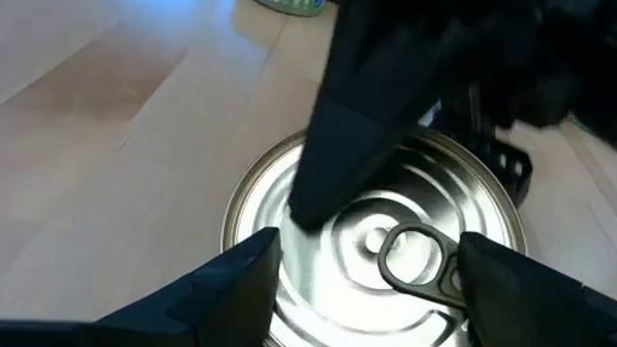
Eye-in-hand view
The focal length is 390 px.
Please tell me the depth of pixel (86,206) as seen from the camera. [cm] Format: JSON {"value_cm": 11.2}
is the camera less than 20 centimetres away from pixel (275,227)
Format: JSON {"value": true}
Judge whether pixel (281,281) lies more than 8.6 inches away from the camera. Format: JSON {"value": false}
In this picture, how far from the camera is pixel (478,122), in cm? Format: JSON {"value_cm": 14.7}
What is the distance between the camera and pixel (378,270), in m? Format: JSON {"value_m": 0.108}
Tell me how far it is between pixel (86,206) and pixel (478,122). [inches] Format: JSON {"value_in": 5.3}
